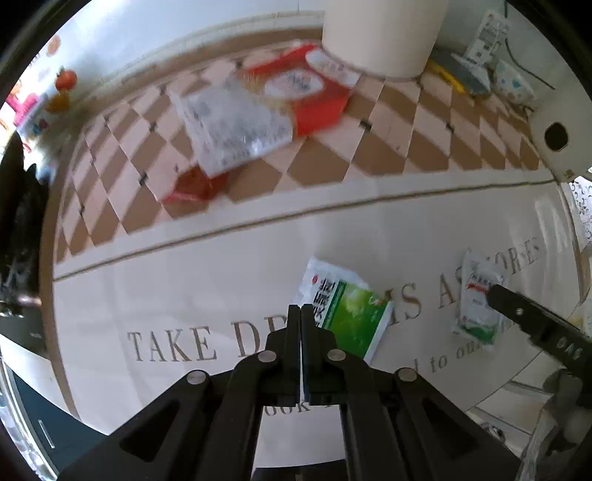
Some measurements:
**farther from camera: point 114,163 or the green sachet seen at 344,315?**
Point 114,163

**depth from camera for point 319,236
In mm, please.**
About 205 millimetres

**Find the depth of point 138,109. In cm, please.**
About 25.9 centimetres

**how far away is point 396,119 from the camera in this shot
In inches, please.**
About 9.3 inches

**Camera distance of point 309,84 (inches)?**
About 9.7 inches

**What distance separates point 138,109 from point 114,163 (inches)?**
About 4.5 inches

